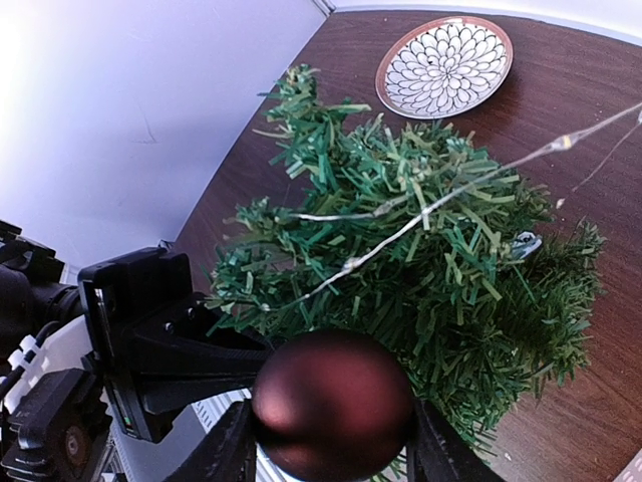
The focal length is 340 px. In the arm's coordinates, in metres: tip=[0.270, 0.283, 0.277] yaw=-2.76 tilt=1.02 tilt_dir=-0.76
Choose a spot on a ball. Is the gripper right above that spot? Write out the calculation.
Ball: at (333, 397)
Where the gripper would land: (331, 421)
Gap right in the image: about 0.010 m
Gap up in the image: about 0.007 m
Image right, in the arm's axes = (cos(yaw), sin(yaw)) = (cos(-2.76), sin(-2.76)) = (-0.928, -0.372)
Image up, in the arm's axes = (-sin(yaw), cos(yaw)) = (0.372, -0.928)
Move = gap right * image right + gap up * image up = 0.010 * (-0.928, -0.372) + 0.007 * (0.372, -0.928) = (-0.007, -0.010) m
Goal = tip + move = (0.270, 0.283) + (-0.007, -0.010) = (0.263, 0.273) m
Distance to move = sqrt((-0.007)^2 + (-0.010)^2) = 0.012 m
Lined up (within 0.02 m)? 0.012 < 0.02, so yes
